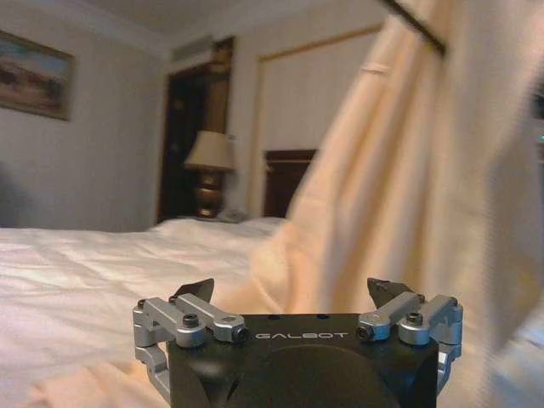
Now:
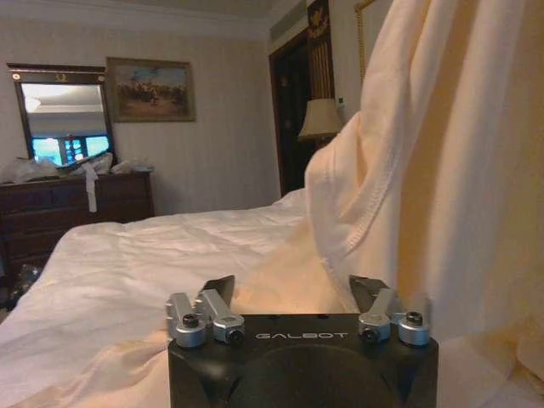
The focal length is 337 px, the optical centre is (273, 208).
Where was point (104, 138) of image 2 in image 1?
out of view
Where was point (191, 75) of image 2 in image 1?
[73, 69]
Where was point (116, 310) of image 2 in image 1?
out of view
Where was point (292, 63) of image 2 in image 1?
[189, 89]
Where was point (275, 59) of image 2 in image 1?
[173, 81]
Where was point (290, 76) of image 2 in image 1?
[185, 101]
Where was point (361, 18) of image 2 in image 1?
[263, 69]
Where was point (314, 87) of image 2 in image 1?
[207, 119]
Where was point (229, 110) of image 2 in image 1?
[112, 119]
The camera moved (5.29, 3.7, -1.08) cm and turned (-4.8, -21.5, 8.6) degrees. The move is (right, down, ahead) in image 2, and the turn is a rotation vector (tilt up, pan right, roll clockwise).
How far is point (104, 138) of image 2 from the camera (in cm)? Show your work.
Match in image 1: out of view, so can't triangulate
Depth by eye ≈ 325.4 cm
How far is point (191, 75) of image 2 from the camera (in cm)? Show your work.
Match in image 1: (73, 69)
Lens distortion: small
Without the rotation = (73, 69) rotated by (4.8, 21.5, -8.6) degrees = (197, 77)
Disparity in x = 197 − 191 = 6 px, too small to triangulate
Depth by eye ≈ 362.8 cm
